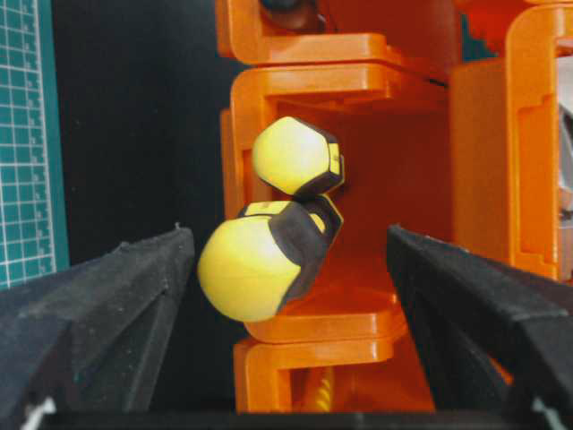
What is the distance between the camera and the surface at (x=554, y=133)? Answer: 6.8 inches
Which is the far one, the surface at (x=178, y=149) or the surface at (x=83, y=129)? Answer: The surface at (x=178, y=149)
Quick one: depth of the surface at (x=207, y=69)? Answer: 17.3 inches
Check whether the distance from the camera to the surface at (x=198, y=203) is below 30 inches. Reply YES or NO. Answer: YES
